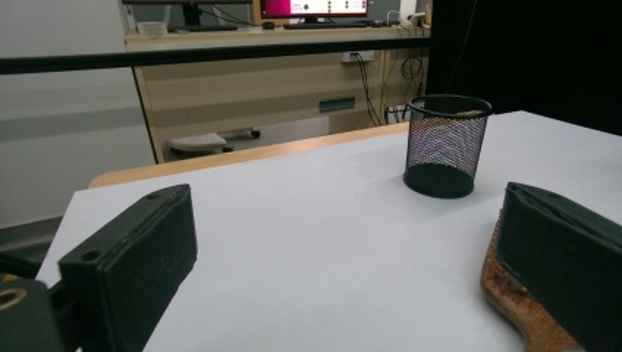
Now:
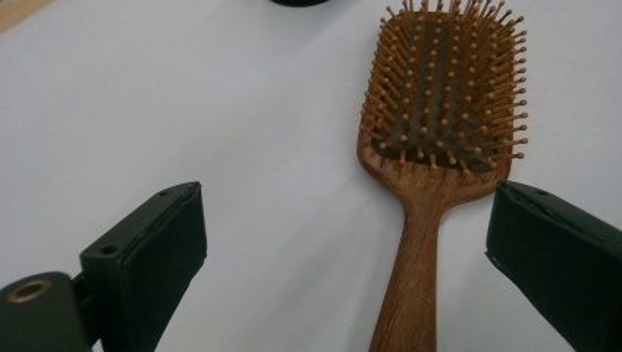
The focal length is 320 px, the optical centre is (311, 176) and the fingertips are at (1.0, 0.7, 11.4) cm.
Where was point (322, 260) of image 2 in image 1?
out of view
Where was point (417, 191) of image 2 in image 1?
[536, 320]
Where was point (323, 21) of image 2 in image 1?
[449, 208]
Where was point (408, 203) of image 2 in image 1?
[529, 326]
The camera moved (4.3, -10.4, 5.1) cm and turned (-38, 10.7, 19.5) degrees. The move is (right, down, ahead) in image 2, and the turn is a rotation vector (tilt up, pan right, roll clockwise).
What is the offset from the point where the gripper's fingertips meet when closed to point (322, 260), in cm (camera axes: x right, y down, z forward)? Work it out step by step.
Same point in image 1: out of view, so can't triangulate
Depth by eye: about 17.1 cm
Right of the camera = (x - centre x) * depth / focal length = (322 - 311) * 17.1 / 320 = 0.6 cm
Down from the camera = (y - centre y) * depth / focal length = (260 - 176) * 17.1 / 320 = 4.5 cm
From the fingertips = (right, down, depth) - fingertips = (0.6, 4.5, 17.1) - (1.0, 0.7, 11.4) = (-0.4, 3.8, 5.7) cm
If I closed now, would that point be between the fingertips? no
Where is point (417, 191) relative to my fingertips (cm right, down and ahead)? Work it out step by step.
Same point in image 1: (536, 320)
Lens distortion: small
Without the rotation = (536, 320) rotated by (38, -10.7, -19.5) degrees = (453, 32)
Parallax in y = 32 - 191 = -159 px
Pixels from centre = 32 - 176 = -144 px
Depth = (focal length * move down - pixels from centre * move ahead) / parallax = (320 * (-10.4) - (-144) * 5.1) / (-159) = (-3328 - (-734.4)) / (-159) = -2593.6 / (-159) = 16.3 cm
Right of the camera = (x - centre x) * depth / focal length = (417 - 311) * 16.3 / 320 = 5.4 cm
Down from the camera = (y - centre y) * depth / focal length = (191 - 176) * 16.3 / 320 = 0.8 cm
From the fingertips = (right, down, depth) - fingertips = (5.4, 0.8, 16.3) - (1.0, 0.7, 11.4) = (4.4, 0.1, 4.9) cm
If I closed now, would that point be between the fingertips? no
